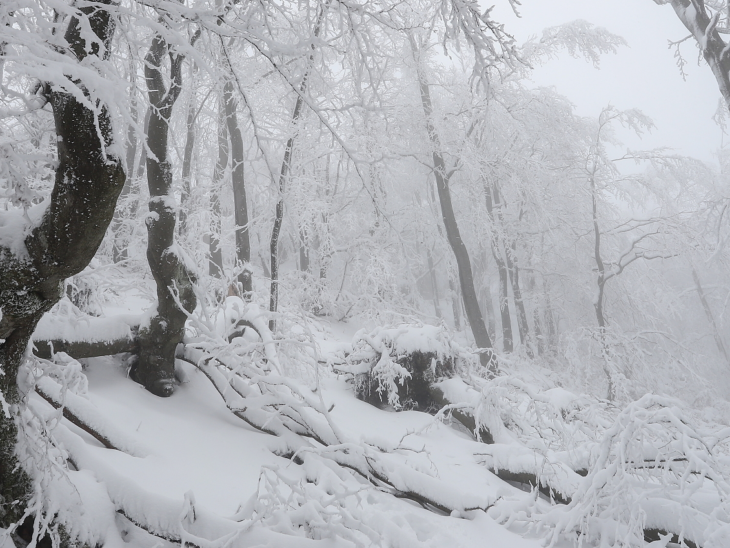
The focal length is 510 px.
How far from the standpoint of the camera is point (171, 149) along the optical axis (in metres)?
4.97

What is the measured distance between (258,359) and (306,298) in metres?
7.03

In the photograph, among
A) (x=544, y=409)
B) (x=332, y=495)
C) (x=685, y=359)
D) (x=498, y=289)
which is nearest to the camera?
(x=332, y=495)

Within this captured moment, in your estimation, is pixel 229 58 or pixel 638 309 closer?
pixel 229 58

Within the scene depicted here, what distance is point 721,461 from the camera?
473 cm

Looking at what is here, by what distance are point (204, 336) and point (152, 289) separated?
4.25 ft

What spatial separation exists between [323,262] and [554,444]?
29.3ft

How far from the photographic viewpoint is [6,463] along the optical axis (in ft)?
7.33

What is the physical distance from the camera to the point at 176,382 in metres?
4.68

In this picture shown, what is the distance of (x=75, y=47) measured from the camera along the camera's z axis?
204cm

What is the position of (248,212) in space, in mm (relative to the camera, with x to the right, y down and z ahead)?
(-2825, -1496, 11914)

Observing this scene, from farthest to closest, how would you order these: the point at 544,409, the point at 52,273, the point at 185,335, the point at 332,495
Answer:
the point at 544,409 → the point at 185,335 → the point at 332,495 → the point at 52,273

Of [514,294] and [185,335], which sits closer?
[185,335]

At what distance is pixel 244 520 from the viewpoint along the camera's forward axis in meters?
2.81

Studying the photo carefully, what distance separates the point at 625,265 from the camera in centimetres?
1197

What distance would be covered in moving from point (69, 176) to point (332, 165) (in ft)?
48.1

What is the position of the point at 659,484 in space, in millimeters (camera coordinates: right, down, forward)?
(2074, 1475, 3895)

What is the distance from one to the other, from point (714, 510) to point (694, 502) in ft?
0.91

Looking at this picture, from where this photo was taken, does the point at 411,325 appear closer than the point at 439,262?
Yes

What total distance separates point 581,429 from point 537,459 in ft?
3.27

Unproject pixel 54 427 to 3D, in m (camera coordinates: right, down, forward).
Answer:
(-1.76, 0.86, 2.84)

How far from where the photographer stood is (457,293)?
71.4ft

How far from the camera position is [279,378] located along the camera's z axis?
4597 millimetres
